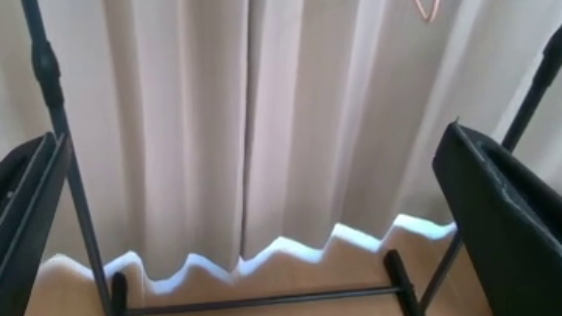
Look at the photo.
Pixel (540, 91) lies at roughly 850 millimetres from the camera.
Pixel (427, 299) lies at roughly 1296 millimetres from the camera.
Pixel (268, 158) lies at roughly 1192 millimetres from the camera.
Pixel (291, 75) lies at roughly 1063 millimetres from the camera.
Pixel (394, 301) lies at roughly 1415 millimetres from the camera.
